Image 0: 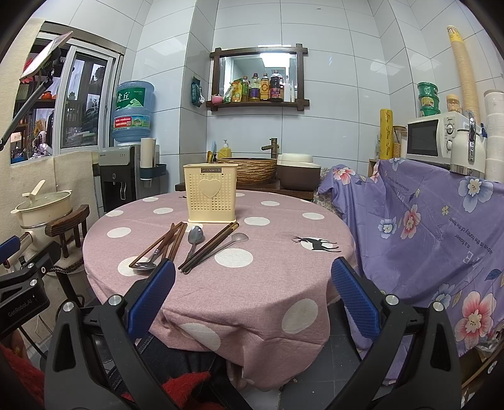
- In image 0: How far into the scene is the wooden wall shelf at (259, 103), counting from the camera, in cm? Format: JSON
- {"estimate_cm": 124.7}
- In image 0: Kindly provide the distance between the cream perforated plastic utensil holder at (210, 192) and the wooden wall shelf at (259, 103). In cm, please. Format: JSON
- {"estimate_cm": 102.7}
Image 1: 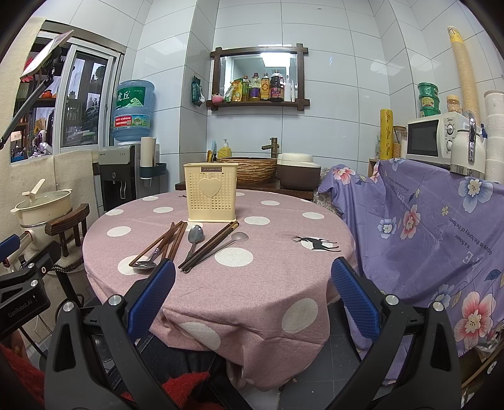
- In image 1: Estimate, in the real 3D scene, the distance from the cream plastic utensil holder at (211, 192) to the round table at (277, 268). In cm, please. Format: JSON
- {"estimate_cm": 27.0}
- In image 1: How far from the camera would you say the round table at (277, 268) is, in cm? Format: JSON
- {"estimate_cm": 31.4}
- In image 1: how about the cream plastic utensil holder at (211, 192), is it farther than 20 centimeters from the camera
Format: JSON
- {"estimate": true}
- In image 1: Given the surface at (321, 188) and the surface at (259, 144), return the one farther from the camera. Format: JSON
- {"estimate": "surface at (259, 144)"}
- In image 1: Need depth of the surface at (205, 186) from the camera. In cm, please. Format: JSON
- {"estimate_cm": 48.6}
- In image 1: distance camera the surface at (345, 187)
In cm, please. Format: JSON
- {"estimate_cm": 87.8}
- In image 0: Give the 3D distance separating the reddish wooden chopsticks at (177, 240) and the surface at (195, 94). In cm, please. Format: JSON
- {"estimate_cm": 109.6}
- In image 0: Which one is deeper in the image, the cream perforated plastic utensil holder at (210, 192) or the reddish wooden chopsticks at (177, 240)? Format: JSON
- {"estimate": "cream perforated plastic utensil holder"}
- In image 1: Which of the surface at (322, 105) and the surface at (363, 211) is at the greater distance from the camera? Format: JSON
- {"estimate": "surface at (322, 105)"}
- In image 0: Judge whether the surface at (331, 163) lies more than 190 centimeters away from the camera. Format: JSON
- {"estimate": false}
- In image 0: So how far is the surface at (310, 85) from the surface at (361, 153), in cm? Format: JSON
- {"estimate_cm": 63.5}
